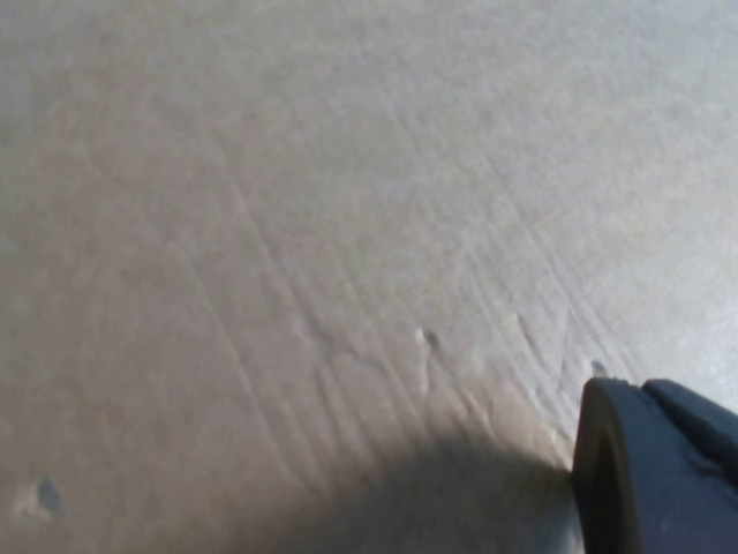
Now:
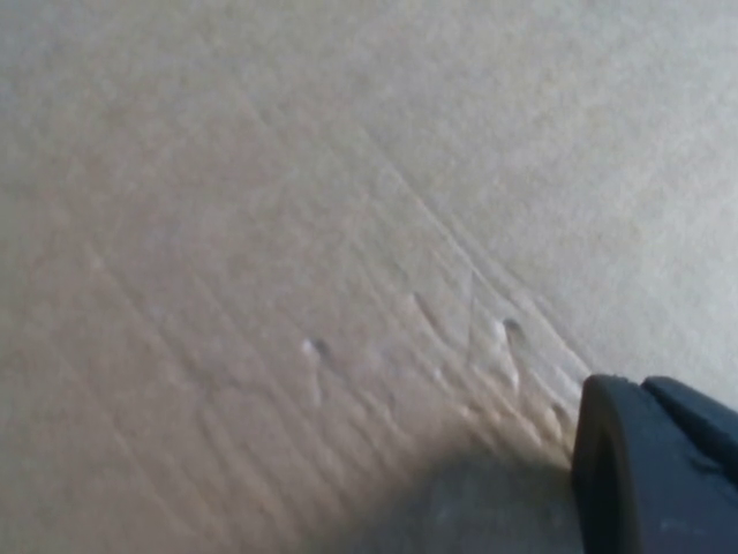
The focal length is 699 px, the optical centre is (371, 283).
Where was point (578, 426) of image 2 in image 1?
on the gripper
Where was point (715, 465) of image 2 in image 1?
on the gripper
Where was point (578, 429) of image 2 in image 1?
on the gripper
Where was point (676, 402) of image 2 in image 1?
on the gripper
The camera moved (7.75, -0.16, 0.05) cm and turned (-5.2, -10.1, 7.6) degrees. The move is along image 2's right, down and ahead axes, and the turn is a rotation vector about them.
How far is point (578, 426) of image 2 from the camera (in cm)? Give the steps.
In image 1: it moves with the camera, so can't triangulate
Depth ≈ 11.8 cm
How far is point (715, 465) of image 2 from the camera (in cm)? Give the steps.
In image 1: it moves with the camera, so can't triangulate
Depth ≈ 8.9 cm
